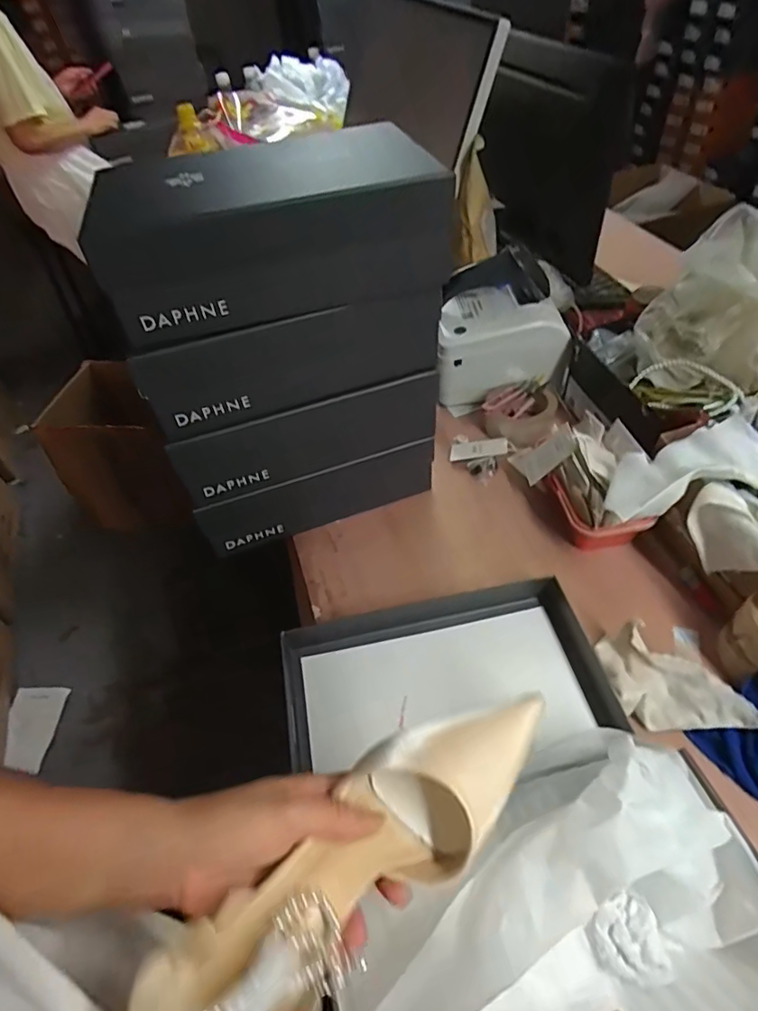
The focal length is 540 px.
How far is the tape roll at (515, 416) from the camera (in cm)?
79.0
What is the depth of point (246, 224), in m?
0.455
